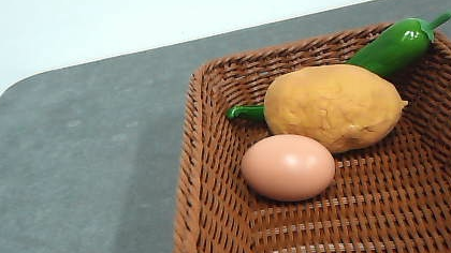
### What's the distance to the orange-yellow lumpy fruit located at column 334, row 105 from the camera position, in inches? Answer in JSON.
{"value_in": 12.6}

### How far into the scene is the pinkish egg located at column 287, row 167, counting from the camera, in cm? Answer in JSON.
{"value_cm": 30.0}

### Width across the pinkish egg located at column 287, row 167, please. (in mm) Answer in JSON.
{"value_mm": 59}

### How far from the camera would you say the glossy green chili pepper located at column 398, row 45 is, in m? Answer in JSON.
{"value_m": 0.358}

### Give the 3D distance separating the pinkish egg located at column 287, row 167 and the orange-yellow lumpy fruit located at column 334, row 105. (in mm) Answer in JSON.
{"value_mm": 58}

